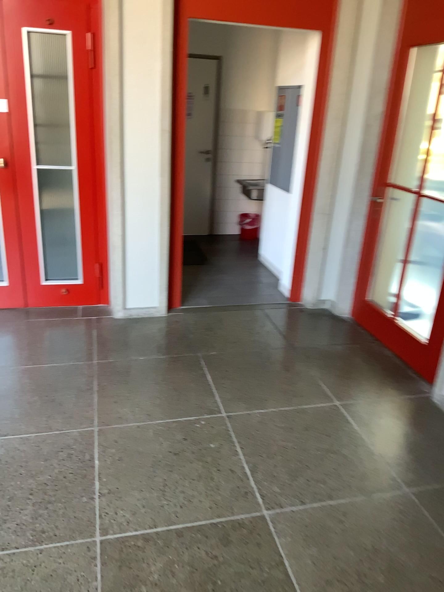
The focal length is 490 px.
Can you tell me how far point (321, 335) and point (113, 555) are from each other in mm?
2246

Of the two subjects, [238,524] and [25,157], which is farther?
[25,157]

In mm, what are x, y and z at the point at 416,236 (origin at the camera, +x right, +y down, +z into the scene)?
(1276, -351, 3217)

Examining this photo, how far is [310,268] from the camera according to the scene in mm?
4109

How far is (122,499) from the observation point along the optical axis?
2053 millimetres

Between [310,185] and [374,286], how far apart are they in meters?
0.95

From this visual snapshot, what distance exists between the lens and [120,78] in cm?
318

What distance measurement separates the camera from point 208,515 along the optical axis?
6.59 ft

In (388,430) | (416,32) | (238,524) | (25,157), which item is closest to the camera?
(238,524)

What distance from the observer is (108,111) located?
3.38 meters

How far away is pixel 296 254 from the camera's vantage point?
411cm

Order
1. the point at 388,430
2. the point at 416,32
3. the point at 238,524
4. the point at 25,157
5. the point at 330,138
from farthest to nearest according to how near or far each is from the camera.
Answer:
the point at 330,138 → the point at 25,157 → the point at 416,32 → the point at 388,430 → the point at 238,524

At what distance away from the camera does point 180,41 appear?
323 centimetres

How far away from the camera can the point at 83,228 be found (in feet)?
12.3

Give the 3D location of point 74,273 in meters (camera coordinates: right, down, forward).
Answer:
(-1.24, -0.14, 4.15)

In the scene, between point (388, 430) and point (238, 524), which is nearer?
point (238, 524)

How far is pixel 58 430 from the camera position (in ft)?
8.02

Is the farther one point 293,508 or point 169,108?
point 169,108

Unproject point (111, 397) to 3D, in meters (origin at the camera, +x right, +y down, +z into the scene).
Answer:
(-0.61, 0.60, 2.74)

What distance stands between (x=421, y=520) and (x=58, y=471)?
5.14ft

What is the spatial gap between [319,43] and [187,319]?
2.24 meters

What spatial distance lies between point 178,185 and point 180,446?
1.94 m

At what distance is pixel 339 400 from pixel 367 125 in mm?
1981
